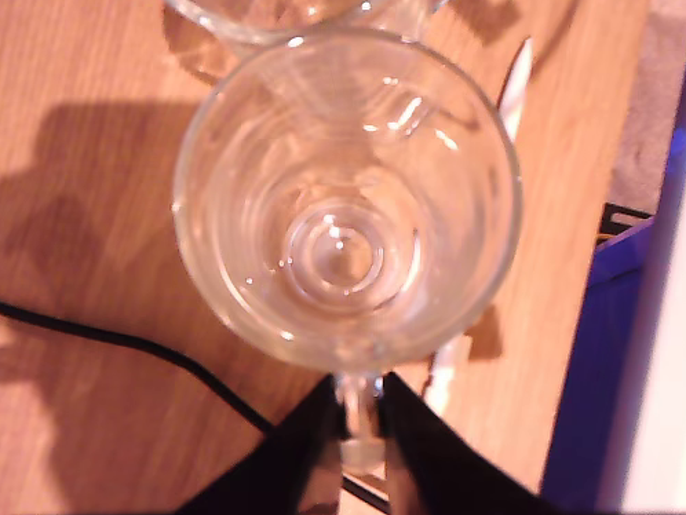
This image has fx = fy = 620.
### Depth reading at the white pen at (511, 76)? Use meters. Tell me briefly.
0.246 meters, roughly.

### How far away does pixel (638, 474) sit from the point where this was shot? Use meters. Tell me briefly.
Roughly 0.229 meters from the viewpoint.

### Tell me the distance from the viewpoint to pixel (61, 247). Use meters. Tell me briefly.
Around 0.233 meters.

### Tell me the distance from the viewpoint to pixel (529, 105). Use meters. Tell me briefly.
It's about 0.247 meters away.

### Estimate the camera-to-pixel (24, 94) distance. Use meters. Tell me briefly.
Its depth is about 0.240 meters.

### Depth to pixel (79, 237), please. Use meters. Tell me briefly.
Estimated at 0.234 meters.

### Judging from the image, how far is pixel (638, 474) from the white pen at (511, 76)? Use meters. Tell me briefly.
roughly 0.158 meters

